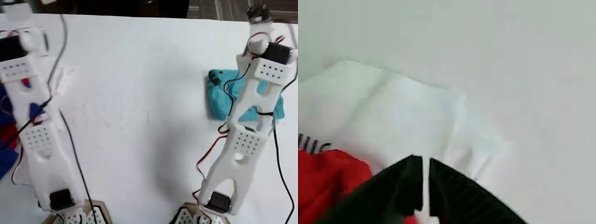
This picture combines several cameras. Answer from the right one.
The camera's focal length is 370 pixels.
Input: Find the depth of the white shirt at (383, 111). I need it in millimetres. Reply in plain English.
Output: The white shirt at (383, 111) sits 268 mm from the camera.
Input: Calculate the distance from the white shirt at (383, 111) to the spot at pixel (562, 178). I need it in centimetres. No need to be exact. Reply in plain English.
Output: Measured in 3D, the distance from the white shirt at (383, 111) to the spot at pixel (562, 178) is 14 cm.
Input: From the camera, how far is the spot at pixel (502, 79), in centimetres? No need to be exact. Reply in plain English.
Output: The camera sees the spot at pixel (502, 79) at a depth of 29 cm.
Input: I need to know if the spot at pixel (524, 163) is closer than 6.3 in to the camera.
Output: No
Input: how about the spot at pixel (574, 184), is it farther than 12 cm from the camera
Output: Yes
